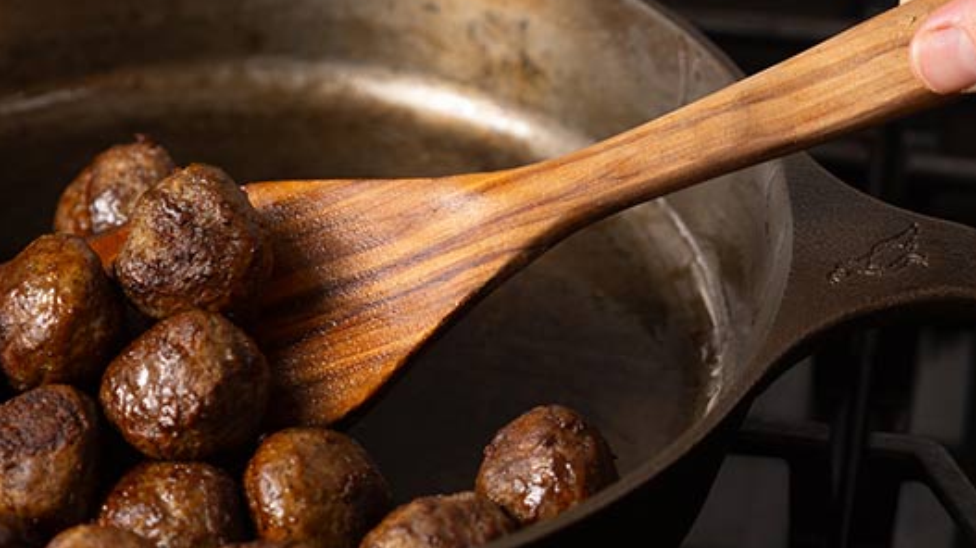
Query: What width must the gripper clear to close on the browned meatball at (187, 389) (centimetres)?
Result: 3.9 centimeters
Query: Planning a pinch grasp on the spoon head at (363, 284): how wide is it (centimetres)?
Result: 7.5 centimeters
